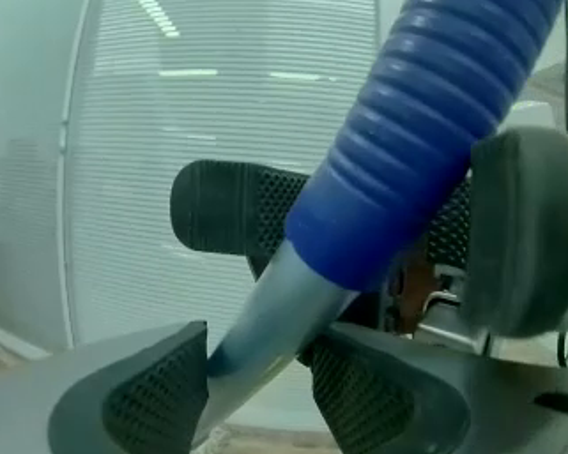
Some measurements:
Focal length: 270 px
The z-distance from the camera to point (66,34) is 74.7 centimetres.
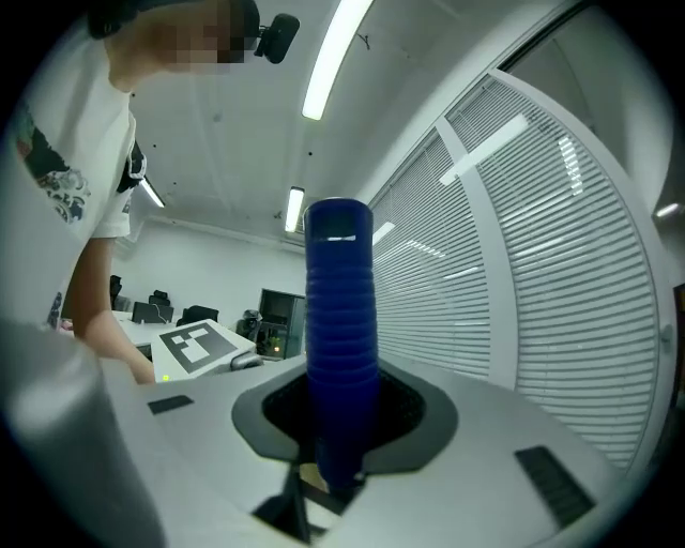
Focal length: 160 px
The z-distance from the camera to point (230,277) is 341.4 centimetres.
